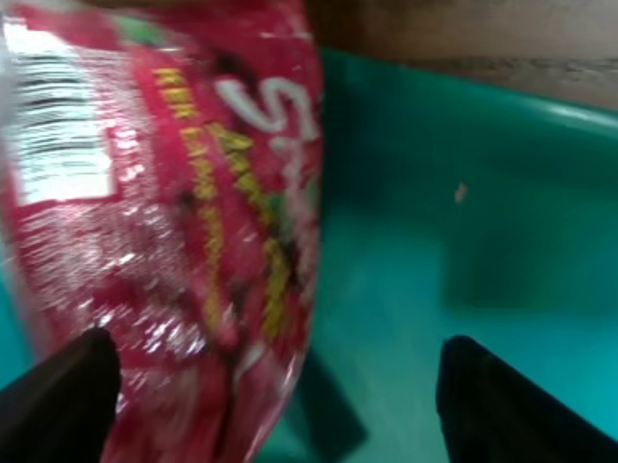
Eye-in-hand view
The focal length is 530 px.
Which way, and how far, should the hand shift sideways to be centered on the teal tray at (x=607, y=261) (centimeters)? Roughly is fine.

right by 6

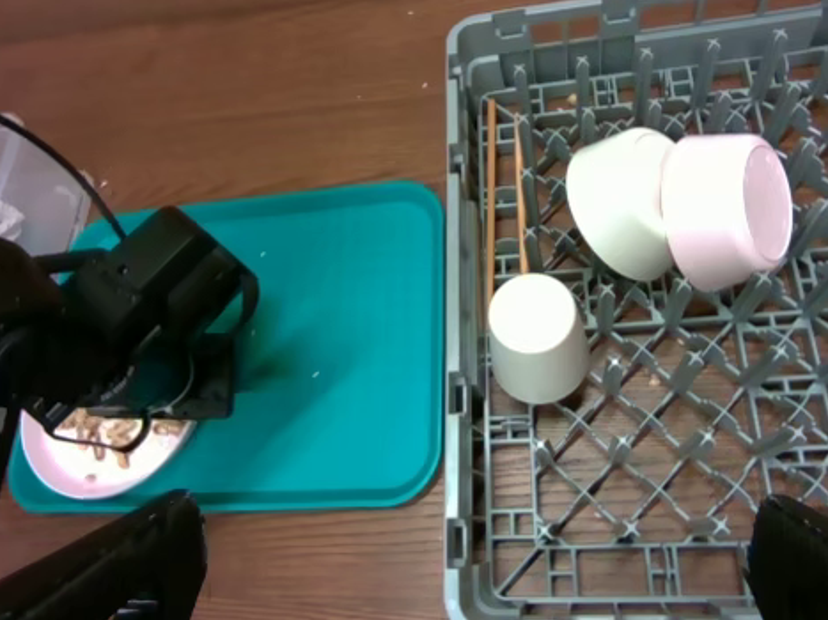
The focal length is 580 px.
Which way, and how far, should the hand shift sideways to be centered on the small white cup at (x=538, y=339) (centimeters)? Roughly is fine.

right by 4

